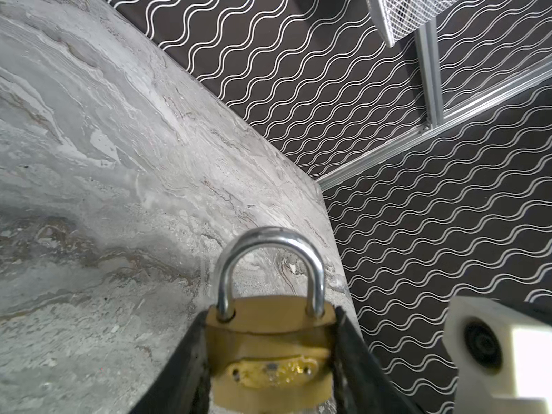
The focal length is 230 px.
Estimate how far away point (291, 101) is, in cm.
57.8
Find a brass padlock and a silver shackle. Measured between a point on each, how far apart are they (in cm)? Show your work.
Brass padlock: at (269, 335), depth ≈ 7.4 cm
Silver shackle: at (258, 237), depth ≈ 7.6 cm
Offset across the image ≈ 2.9 cm
Depth offset = 7.6 - 7.4 = 0.2 cm
Distance = √(offset across the image² + depth offset²) = √(2.9² + 0.2²) = 2.9 cm
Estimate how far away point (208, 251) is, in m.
0.304
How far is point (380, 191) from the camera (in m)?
0.761
